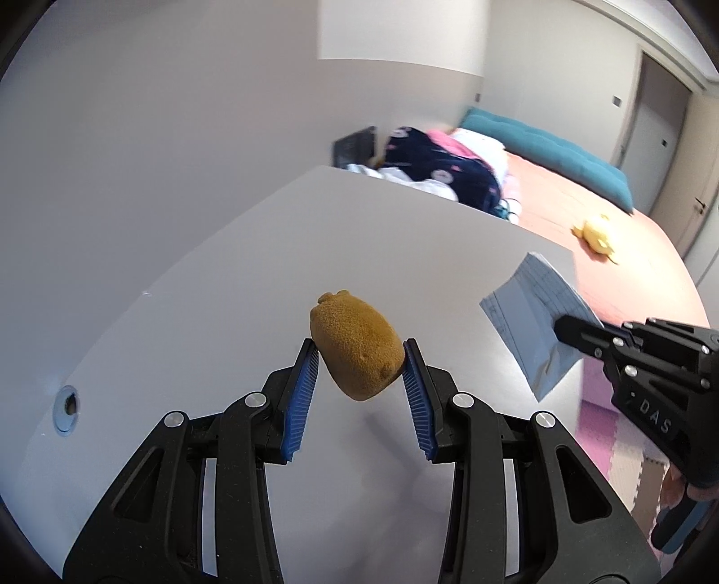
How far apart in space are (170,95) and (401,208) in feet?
1.168

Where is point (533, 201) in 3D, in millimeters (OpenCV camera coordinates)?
(777, -384, 1041)

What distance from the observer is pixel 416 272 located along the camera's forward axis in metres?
0.314

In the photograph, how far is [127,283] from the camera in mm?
248

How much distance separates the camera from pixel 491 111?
210.7 centimetres

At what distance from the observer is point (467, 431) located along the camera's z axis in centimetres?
6.9

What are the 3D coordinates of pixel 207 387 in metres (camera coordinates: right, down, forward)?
(-0.135, 0.088, 0.207)

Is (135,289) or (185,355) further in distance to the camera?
(135,289)

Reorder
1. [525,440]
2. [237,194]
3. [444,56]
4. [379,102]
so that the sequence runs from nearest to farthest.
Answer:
[525,440] → [237,194] → [379,102] → [444,56]

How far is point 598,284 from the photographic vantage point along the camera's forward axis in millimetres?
718

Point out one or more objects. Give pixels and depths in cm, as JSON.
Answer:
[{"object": "paper", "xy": [537, 321], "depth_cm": 14.7}, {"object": "brown fuzzy kiwi-like fruit", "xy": [354, 345], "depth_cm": 10.8}, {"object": "white table", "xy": [224, 278], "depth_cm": 29.6}, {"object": "teal headboard cushion", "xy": [548, 148], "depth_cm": 137.0}]

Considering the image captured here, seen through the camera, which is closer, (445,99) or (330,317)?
(330,317)

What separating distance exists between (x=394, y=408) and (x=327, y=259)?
7.33 inches

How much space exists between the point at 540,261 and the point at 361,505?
20.4 centimetres

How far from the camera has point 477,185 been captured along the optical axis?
21.67 inches

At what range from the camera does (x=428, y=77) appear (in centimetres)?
79.8

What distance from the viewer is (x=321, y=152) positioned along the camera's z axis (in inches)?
19.58

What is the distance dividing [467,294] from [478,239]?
4.48 inches
